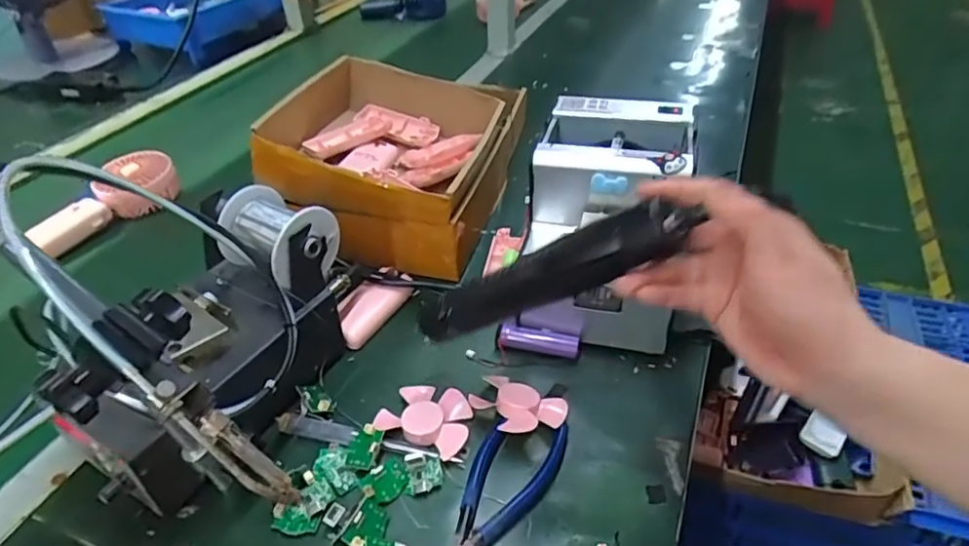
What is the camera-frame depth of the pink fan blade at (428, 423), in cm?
45.2
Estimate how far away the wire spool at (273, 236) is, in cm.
45.6
